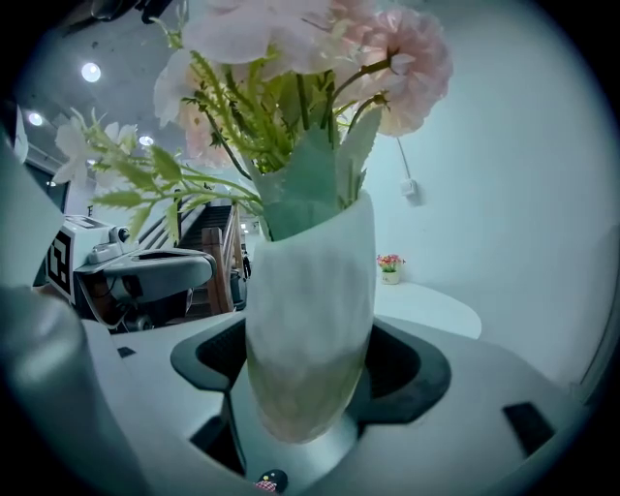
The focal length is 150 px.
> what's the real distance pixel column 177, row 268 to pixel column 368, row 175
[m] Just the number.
1.31
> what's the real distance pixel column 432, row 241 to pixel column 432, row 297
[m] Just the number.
0.31
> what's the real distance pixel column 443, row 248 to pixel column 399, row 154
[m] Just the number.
0.66
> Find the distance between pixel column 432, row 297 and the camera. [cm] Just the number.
56
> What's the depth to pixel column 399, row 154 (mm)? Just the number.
793
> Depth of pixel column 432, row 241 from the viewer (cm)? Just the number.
68
